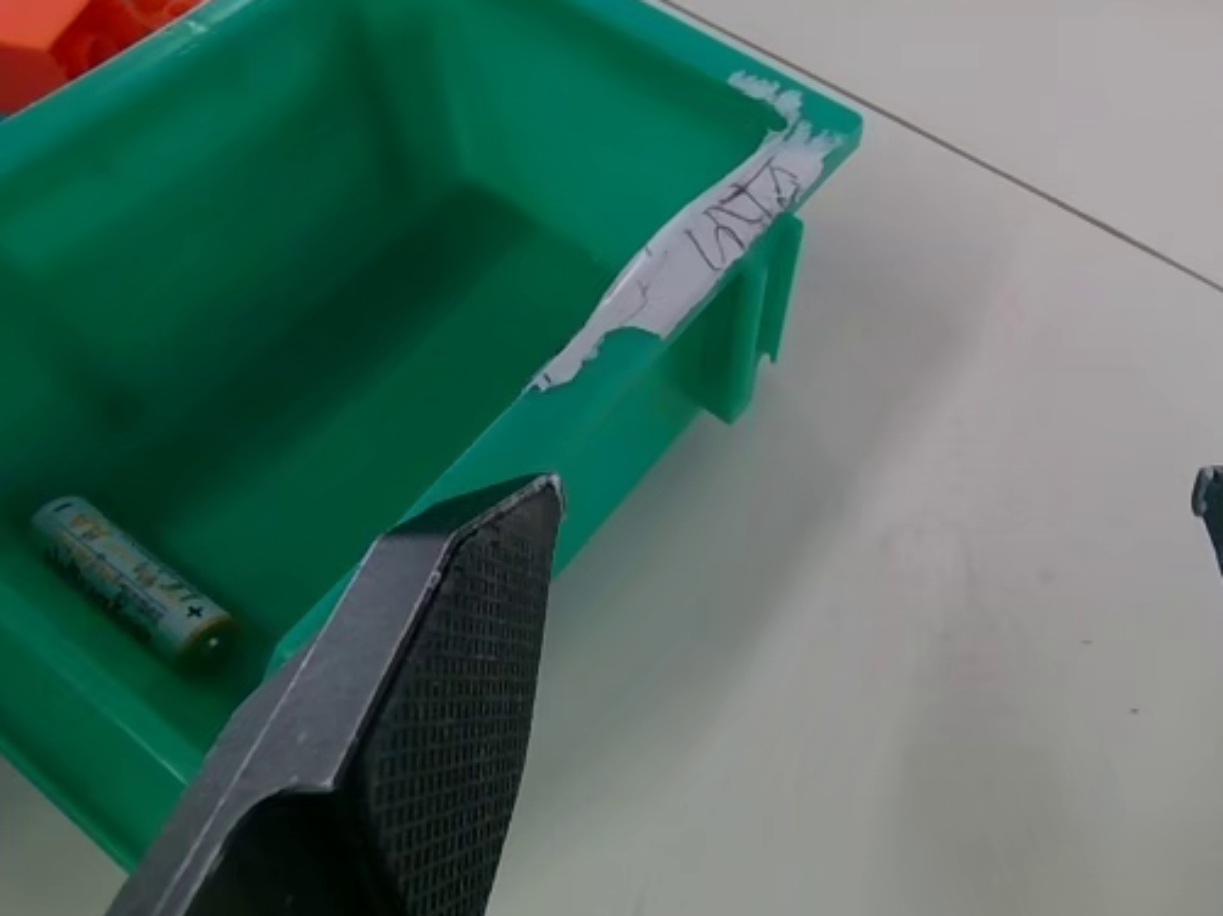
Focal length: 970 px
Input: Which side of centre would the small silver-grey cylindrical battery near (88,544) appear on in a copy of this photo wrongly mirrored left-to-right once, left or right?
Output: right
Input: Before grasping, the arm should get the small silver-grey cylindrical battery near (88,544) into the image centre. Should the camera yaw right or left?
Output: left
